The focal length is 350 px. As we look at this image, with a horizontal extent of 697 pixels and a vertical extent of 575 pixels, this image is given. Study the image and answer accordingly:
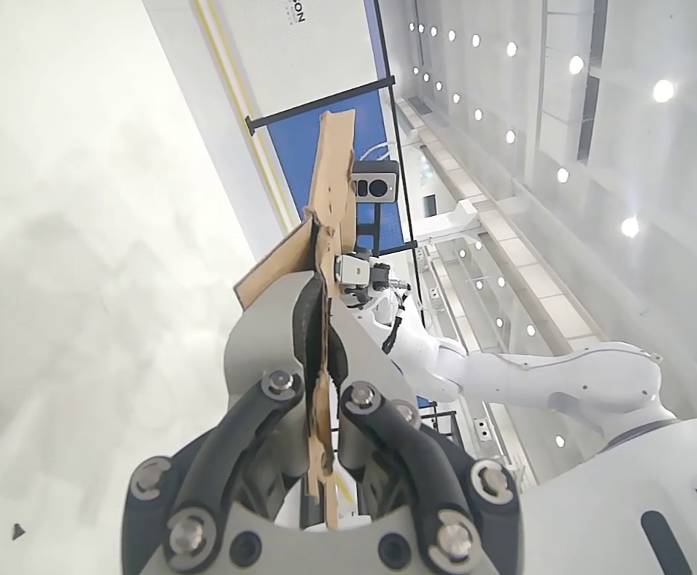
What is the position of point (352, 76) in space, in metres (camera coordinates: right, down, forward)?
(0.026, -1.544, 2.603)

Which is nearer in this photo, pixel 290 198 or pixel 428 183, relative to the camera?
pixel 290 198

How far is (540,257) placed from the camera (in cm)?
592.8

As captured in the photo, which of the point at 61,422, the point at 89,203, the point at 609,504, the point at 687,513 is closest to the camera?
the point at 61,422

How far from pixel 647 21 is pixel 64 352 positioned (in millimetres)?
5455

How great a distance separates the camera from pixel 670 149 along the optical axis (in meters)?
3.750

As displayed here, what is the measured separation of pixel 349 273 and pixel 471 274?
22.561 ft

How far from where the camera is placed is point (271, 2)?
2298mm

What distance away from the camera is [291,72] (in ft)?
8.440

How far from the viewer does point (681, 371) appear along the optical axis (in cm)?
397.5

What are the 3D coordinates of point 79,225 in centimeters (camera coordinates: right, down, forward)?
(-20.8, -4.9, 25.3)

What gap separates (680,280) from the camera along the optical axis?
3.969m

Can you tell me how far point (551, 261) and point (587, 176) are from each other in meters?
1.409

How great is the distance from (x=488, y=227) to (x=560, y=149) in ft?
5.382

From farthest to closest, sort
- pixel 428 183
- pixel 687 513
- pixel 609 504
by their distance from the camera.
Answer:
1. pixel 428 183
2. pixel 609 504
3. pixel 687 513

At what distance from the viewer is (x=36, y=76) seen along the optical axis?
23.6 centimetres

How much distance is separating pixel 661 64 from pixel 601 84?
0.746 m

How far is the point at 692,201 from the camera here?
365.4 cm

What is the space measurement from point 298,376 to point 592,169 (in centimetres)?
586.4

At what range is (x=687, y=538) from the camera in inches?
12.01

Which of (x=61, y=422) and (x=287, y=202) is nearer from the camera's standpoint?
(x=61, y=422)

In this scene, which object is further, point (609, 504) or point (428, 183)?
point (428, 183)

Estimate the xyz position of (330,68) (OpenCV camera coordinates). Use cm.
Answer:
(-12.7, -158.5, 256.2)
